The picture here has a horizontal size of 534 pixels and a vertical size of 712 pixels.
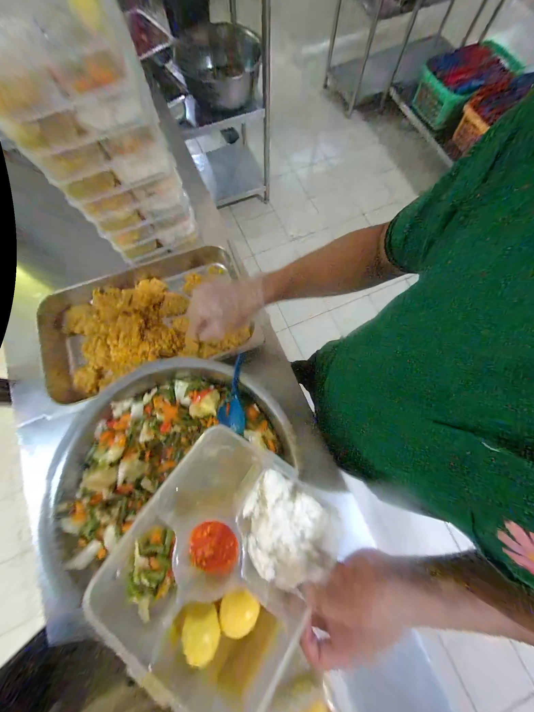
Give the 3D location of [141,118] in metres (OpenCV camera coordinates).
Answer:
(-0.221, -0.418, 0.395)

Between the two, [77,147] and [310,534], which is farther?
[77,147]

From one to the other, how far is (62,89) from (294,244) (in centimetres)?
151.6

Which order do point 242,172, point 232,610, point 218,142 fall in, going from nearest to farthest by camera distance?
1. point 232,610
2. point 218,142
3. point 242,172

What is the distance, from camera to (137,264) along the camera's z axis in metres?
0.620

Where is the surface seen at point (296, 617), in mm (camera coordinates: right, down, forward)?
(32, 285, 244)

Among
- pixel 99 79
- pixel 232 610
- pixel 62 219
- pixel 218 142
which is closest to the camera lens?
pixel 232 610

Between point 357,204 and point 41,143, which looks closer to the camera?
point 41,143

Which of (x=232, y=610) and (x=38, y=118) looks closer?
(x=232, y=610)

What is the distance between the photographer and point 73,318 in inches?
23.65

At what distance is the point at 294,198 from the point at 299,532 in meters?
2.091

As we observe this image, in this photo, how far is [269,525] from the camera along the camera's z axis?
28.9 cm

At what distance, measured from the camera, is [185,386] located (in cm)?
48.1

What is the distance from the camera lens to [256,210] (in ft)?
5.663

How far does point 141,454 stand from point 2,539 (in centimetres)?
166.3

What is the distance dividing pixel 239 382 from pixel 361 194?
1931mm

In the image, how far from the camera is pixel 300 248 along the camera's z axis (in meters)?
1.711

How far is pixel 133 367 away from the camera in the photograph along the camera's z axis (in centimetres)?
55.0

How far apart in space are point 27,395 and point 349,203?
2169mm

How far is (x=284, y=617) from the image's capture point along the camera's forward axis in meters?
0.241

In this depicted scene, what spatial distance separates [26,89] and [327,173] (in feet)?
6.144

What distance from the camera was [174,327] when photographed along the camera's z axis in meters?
0.600

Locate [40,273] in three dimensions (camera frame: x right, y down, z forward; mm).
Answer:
(-598, -218, 592)
